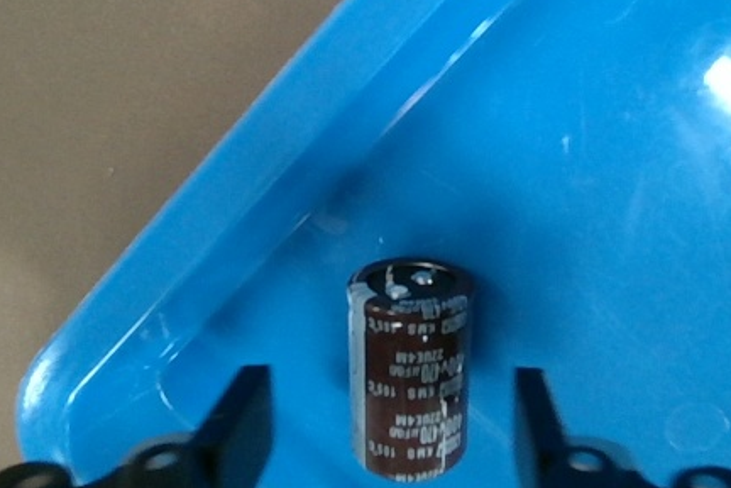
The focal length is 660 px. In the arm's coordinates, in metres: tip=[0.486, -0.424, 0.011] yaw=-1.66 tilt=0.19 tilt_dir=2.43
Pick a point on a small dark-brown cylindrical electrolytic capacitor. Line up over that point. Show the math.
Small dark-brown cylindrical electrolytic capacitor: pixel (410, 366)
Going straight down, the gripper lands at: (390, 421)
Gap right in the image ≈ 0.007 m
Gap up in the image ≈ 0.024 m
Image right, in the arm's axes = (cos(yaw), sin(yaw)) = (cos(-1.66), sin(-1.66)) = (-0.089, -0.996)
Image up, in the arm's axes = (-sin(yaw), cos(yaw)) = (0.996, -0.089)
Move = gap right × image right + gap up × image up = 0.007 × (-0.089, -0.996) + 0.024 × (0.996, -0.089) = (0.023, -0.009) m
New position = tip + move = (0.486, -0.424) + (0.023, -0.009) = (0.509, -0.433) m
Length of the move = √(0.023² + (-0.009)²) = 0.025 m
Lined up before the move (within 0.02 m)? 0.025 ≥ 0.02, so no
